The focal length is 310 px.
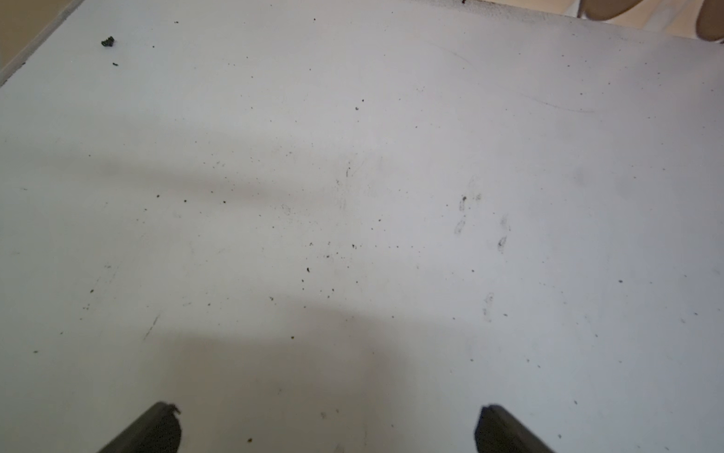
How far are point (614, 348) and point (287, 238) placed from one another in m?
0.171

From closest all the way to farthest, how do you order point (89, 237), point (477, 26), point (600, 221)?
point (89, 237) → point (600, 221) → point (477, 26)

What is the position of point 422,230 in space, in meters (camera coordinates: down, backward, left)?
(0.003, -0.181, -0.033)

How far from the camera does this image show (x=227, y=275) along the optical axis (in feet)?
0.476

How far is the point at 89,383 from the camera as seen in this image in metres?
0.111

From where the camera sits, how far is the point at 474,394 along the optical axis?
0.139 metres

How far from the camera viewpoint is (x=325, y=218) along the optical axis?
0.566 feet

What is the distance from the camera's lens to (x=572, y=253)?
191 millimetres

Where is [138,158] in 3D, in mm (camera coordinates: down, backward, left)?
(-37, -171, 131)

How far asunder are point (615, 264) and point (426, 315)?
0.120m

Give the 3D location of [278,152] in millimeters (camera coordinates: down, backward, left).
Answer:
(-43, -192, 53)

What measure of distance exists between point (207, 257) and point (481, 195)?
6.46 inches

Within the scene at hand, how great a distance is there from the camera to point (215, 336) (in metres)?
0.130

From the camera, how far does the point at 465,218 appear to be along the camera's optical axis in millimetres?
191

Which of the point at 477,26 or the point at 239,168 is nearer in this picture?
the point at 239,168

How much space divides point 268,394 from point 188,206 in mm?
101

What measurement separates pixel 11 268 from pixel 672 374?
317mm

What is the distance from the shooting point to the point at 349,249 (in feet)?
0.543

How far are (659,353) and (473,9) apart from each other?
312mm

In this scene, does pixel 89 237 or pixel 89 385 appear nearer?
pixel 89 385

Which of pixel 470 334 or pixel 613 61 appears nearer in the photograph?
pixel 470 334

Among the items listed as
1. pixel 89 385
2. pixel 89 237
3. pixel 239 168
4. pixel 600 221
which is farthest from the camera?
pixel 600 221

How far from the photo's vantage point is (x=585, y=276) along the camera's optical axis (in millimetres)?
184
